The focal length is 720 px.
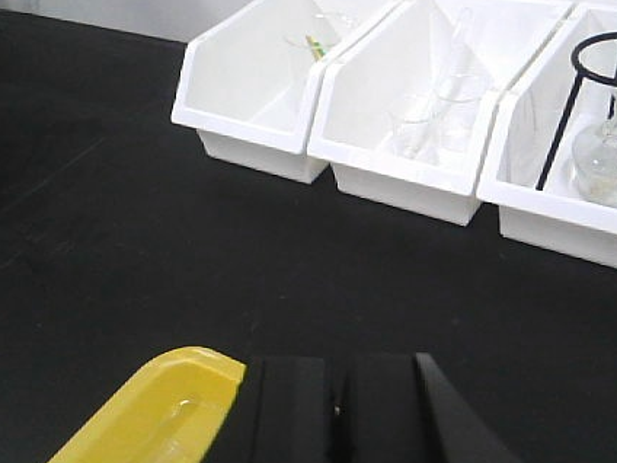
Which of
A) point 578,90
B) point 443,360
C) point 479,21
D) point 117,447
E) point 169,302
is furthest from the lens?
point 479,21

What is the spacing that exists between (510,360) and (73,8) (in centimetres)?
85.1

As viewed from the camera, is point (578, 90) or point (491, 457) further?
point (578, 90)

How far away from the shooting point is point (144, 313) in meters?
0.585

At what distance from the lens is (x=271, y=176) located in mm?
706

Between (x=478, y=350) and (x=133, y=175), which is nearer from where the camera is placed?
(x=478, y=350)

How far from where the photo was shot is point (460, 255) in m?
0.582

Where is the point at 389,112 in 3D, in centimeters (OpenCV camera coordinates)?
(8.0, -11.7, 70.3)

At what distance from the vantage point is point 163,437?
48.6 cm

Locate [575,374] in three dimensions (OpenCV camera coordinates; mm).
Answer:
(178, 96, 479)

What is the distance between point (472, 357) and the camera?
502 mm

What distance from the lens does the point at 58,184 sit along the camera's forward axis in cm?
74.9

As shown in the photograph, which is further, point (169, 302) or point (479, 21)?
point (479, 21)

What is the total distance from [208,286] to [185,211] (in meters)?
0.110

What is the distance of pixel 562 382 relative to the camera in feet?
1.560

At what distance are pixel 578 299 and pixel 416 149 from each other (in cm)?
23.2

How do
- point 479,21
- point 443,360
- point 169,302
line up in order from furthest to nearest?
point 479,21 > point 169,302 > point 443,360

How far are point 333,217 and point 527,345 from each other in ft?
0.699

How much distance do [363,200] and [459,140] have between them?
0.400 feet

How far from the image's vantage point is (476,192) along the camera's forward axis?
21.83 inches

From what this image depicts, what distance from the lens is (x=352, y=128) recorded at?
0.655 meters

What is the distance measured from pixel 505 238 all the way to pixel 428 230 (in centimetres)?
6.4

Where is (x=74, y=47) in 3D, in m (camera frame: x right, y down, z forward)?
(-0.324, -0.257, 1.016)
